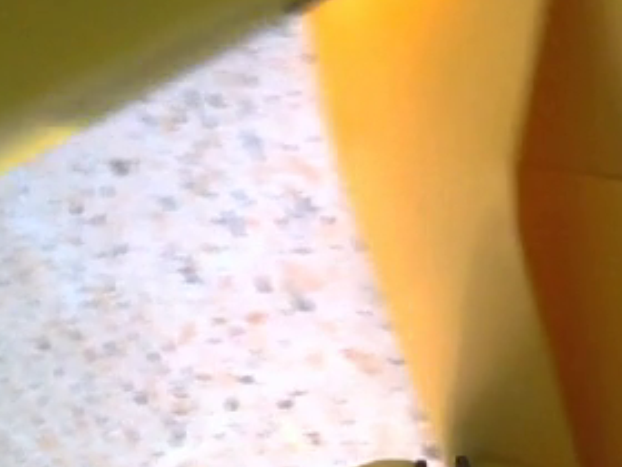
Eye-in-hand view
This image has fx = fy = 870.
Need the camera-distance difference: the surface at (94, 405) minus the surface at (249, 236). Give it in millimeters. No need to be exact.
66 mm.
depth from camera for the surface at (258, 210)
Give it in millimeters. No need to be exact.
125 mm.
In terms of distance to the camera, which is greater: the surface at (527, 343) or the surface at (185, 283)?
The surface at (185, 283).
I want to know how far the surface at (161, 410) is from the camera. Give it in millimeters. No need to be exact.
168 mm.
depth from camera for the surface at (252, 123)
Give it in millimeters. No need to be exact.
120 mm.
how far apart the surface at (527, 343) and the surface at (258, 210)
Give it in millimeters. No need to be exact.
51 mm.
